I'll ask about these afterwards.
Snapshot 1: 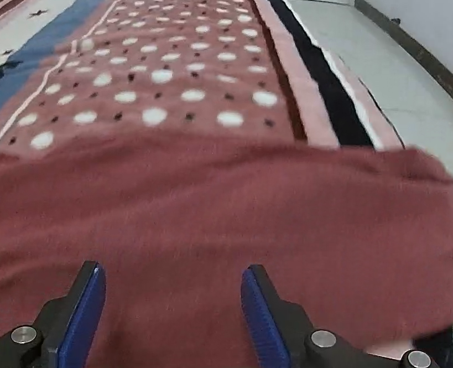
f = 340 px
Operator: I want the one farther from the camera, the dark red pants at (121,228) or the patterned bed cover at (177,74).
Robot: patterned bed cover
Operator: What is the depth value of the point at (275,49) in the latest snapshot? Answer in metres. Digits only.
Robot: 0.370
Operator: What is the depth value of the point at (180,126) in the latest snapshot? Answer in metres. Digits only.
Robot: 0.251
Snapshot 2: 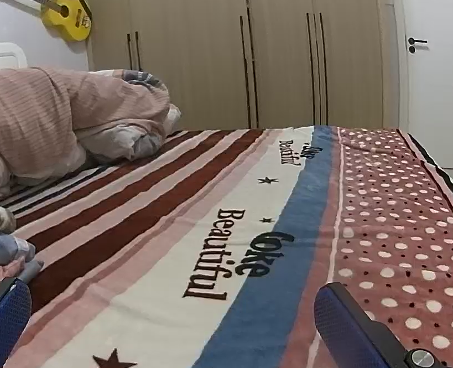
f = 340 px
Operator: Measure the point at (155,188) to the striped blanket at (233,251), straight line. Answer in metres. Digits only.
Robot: 0.374
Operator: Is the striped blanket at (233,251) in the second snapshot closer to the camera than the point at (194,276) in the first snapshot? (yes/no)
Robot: no
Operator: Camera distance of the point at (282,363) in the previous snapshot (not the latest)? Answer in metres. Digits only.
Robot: 0.073
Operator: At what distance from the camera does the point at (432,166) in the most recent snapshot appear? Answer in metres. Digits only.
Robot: 0.824
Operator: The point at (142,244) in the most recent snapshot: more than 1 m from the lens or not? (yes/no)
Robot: no
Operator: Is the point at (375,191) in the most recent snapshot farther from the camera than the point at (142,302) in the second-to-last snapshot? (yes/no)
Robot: yes
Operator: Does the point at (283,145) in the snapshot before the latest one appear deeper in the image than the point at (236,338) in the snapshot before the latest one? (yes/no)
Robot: yes
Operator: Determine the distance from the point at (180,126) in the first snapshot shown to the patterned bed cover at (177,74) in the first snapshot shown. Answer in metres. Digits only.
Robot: 0.081
